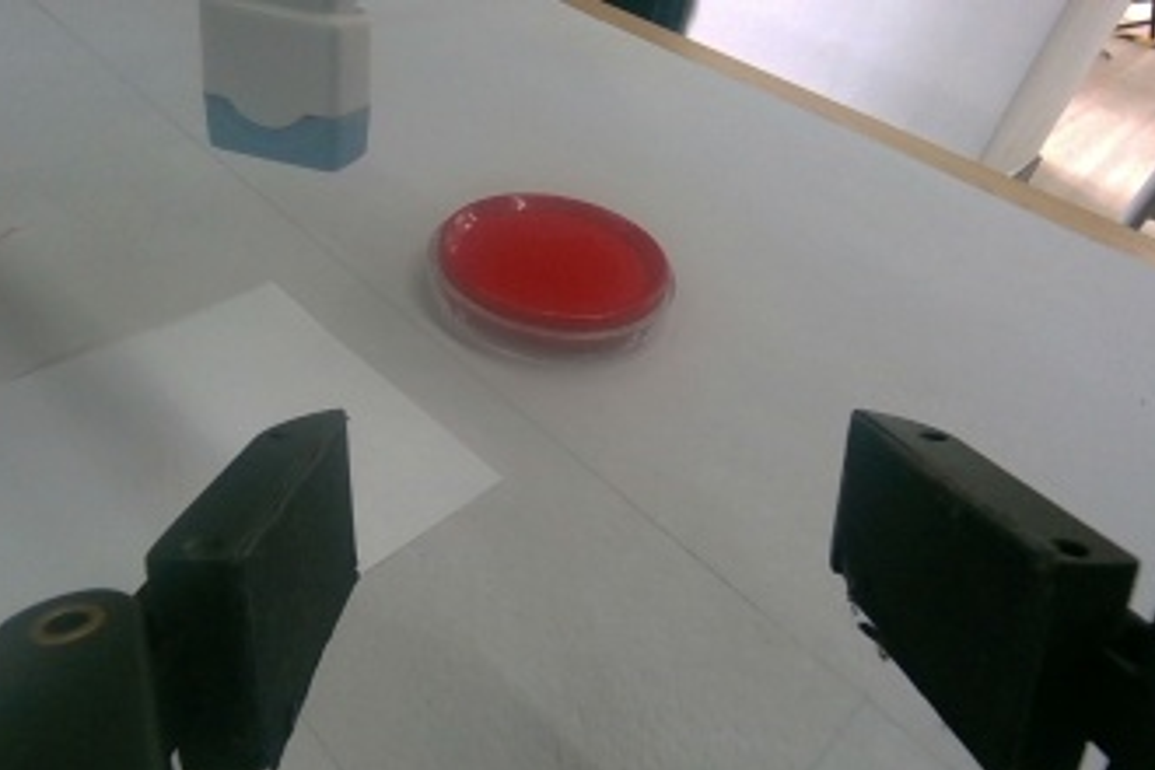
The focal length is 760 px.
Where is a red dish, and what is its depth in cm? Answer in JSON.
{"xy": [551, 271], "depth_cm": 24.2}
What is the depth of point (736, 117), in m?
0.390
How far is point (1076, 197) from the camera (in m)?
1.902
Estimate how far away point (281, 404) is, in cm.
20.0
